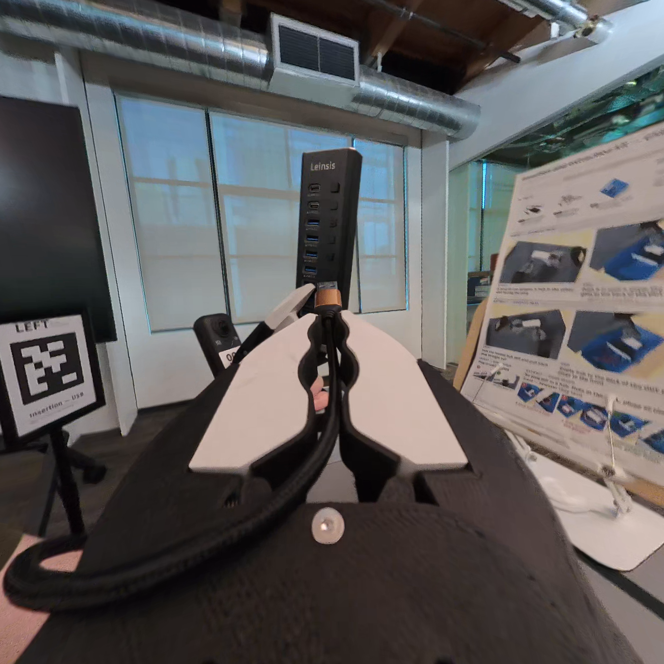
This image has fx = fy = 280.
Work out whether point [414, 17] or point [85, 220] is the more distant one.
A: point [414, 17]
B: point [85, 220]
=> A
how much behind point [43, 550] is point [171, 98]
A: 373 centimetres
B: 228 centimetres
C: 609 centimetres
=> B
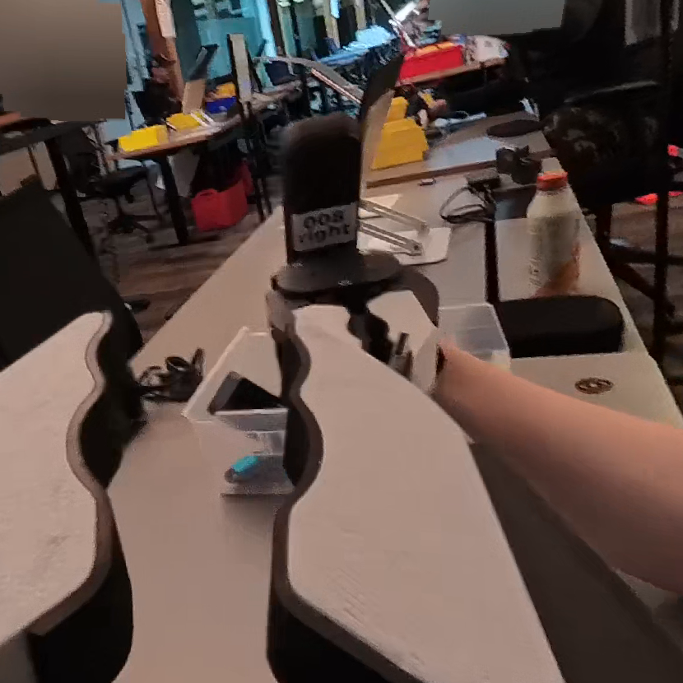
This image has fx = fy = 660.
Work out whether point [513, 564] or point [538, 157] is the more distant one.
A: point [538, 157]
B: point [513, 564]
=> A
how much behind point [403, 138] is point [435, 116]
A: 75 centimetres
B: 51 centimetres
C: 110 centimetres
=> B
